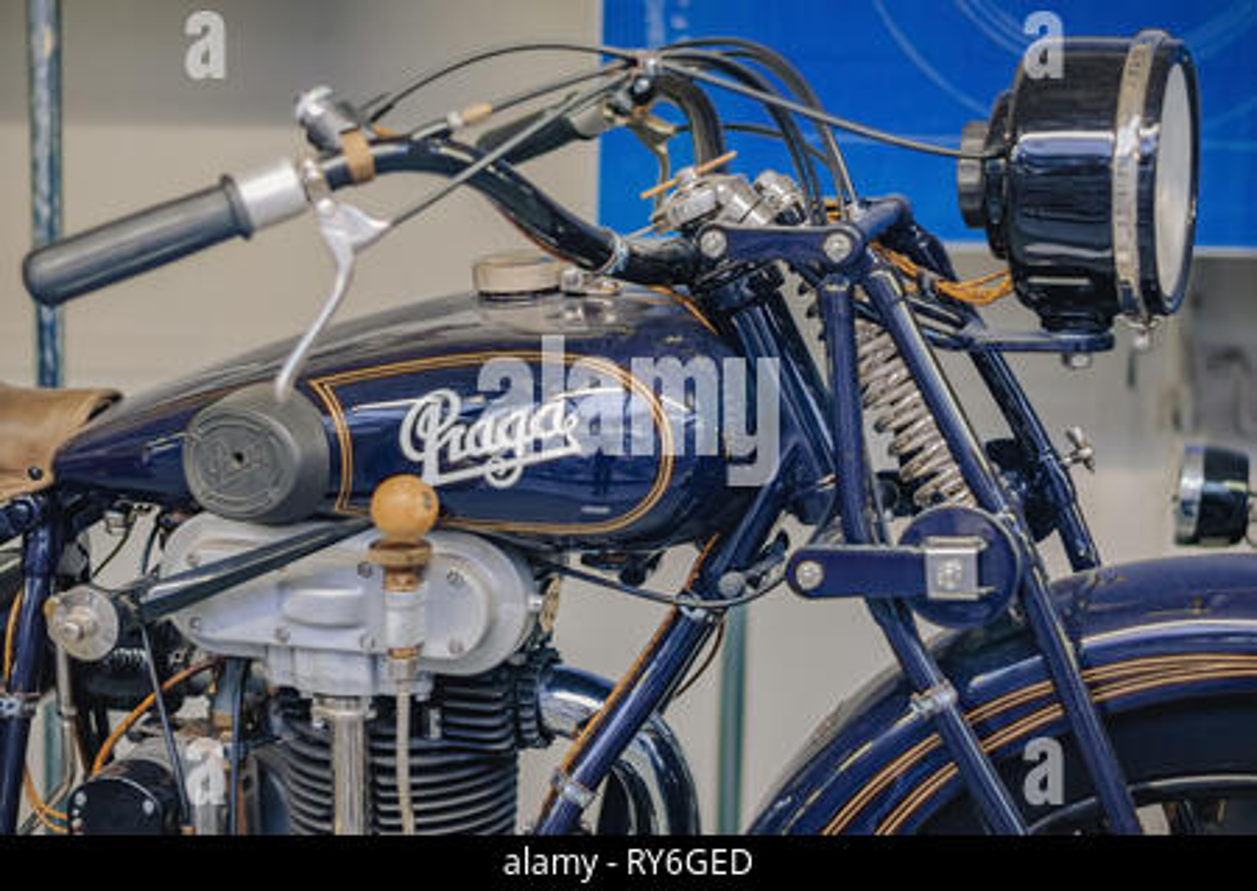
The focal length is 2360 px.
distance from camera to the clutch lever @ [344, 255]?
approx. 161 centimetres
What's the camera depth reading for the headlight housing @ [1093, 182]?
approx. 171 centimetres
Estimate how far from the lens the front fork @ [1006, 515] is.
approx. 174 centimetres
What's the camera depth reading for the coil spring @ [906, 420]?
approx. 179 centimetres
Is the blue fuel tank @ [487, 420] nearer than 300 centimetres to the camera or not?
yes
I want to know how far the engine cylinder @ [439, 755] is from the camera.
approx. 191 centimetres
